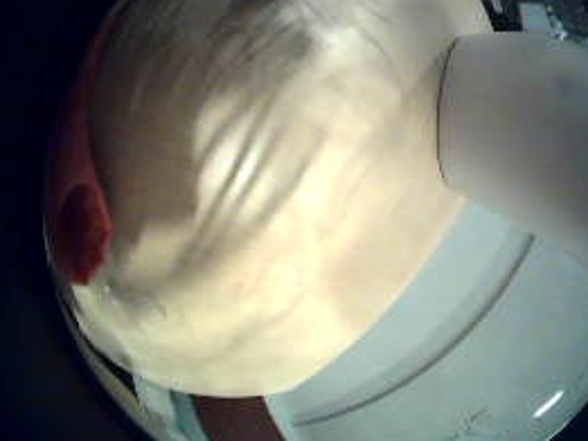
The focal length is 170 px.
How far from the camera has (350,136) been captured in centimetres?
7.3

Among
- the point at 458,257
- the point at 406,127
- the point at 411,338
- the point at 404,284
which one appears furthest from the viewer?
the point at 411,338

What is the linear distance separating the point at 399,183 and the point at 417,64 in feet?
0.265

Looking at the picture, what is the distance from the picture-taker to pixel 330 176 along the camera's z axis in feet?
0.268

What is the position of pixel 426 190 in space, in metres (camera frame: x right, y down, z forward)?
(0.108, -0.024, 0.109)

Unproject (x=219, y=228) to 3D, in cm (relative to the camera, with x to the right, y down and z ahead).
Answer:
(-3.6, 0.4, 8.1)

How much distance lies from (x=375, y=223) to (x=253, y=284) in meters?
0.090

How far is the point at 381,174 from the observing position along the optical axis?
3.52 inches

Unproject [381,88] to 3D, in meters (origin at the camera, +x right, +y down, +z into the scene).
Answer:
(0.040, -0.067, 0.062)

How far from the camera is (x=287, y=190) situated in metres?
0.080

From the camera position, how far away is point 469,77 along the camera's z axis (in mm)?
39

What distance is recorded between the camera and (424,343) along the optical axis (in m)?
0.420

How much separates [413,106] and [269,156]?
8.9 centimetres

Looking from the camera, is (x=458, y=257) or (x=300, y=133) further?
(x=458, y=257)

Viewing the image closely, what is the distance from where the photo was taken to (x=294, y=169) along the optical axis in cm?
7.6

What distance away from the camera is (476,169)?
6.3 cm

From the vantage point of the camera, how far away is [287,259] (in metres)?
0.102

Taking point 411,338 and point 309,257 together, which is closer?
point 309,257

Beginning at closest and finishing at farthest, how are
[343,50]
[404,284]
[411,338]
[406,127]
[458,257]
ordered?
[343,50] < [406,127] < [404,284] < [458,257] < [411,338]

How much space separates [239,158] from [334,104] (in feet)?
0.155

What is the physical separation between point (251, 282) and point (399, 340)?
0.725 m

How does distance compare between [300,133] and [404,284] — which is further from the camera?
[404,284]

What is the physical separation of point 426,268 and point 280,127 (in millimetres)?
679
